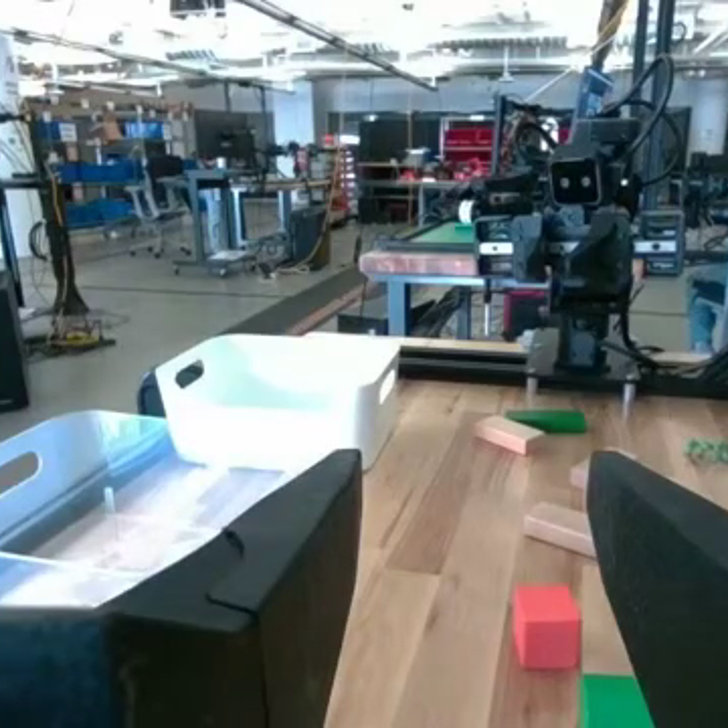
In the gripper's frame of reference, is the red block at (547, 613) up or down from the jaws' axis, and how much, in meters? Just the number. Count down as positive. +0.182
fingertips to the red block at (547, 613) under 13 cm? nope
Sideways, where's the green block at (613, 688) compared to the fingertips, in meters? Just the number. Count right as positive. +0.075
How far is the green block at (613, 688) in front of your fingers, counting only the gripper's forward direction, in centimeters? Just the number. 13.6
